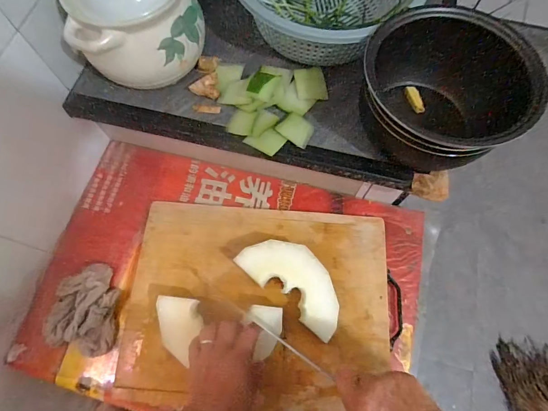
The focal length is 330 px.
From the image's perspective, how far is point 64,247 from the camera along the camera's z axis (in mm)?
555

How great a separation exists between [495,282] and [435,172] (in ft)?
3.445

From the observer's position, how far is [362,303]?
516mm

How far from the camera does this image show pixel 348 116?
0.484 meters

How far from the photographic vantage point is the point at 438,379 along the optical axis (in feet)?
3.766

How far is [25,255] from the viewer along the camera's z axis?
0.497m

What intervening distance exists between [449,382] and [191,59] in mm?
1284

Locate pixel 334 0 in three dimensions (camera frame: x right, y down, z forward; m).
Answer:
(0.104, -0.357, 0.571)

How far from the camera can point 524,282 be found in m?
1.242

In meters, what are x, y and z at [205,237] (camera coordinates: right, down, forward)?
(-0.113, 0.053, 0.545)

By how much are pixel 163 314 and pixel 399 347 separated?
1.189 feet

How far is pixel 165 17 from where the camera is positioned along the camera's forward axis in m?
0.430

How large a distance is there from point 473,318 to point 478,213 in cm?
39.5

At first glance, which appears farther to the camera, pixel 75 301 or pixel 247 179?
pixel 247 179

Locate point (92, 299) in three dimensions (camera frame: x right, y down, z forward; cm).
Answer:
(-27.5, 14.3, 49.6)

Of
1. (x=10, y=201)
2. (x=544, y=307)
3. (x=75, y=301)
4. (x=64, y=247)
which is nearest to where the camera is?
(x=10, y=201)

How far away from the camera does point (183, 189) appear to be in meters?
0.596

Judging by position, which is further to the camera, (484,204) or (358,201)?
(484,204)

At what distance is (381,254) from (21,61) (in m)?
0.580

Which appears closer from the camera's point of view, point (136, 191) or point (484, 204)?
point (136, 191)

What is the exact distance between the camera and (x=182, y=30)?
44.6 cm

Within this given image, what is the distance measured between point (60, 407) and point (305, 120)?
76.9cm

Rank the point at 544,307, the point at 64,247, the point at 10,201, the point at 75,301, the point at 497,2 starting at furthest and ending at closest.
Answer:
the point at 497,2
the point at 544,307
the point at 64,247
the point at 75,301
the point at 10,201
